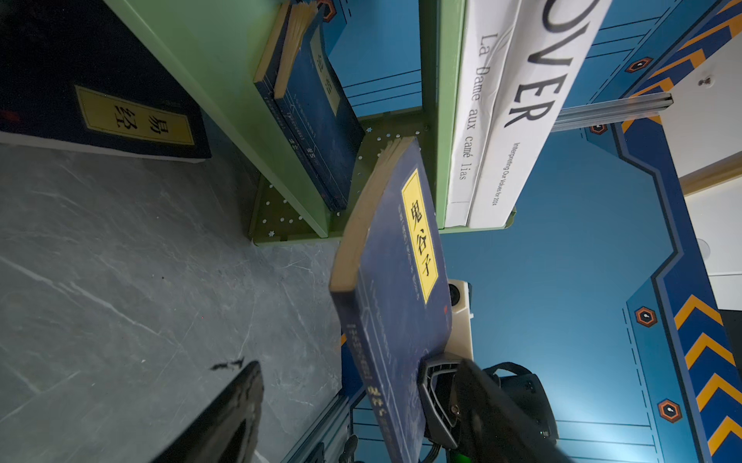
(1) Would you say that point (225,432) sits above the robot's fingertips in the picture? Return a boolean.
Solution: False.
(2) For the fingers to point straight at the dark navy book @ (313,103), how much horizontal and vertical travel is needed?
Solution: Lining the jaws up with the dark navy book @ (313,103) requires a translation of 5 centimeters left and 7 centimeters up.
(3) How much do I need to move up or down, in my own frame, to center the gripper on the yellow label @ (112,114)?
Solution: In the tool frame, the up-or-down offset from the tool line to the yellow label @ (112,114) is 7 centimeters up.
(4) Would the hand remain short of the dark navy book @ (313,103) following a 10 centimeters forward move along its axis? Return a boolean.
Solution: true
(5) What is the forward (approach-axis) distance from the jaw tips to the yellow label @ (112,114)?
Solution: In the gripper's forward direction, the gap from the tips to the yellow label @ (112,114) measures 17 centimeters.
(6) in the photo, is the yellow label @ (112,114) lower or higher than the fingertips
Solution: The yellow label @ (112,114) is higher in the photo.
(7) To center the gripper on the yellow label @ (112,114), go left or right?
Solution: To grasp the yellow label @ (112,114), the jaws have to slide left.
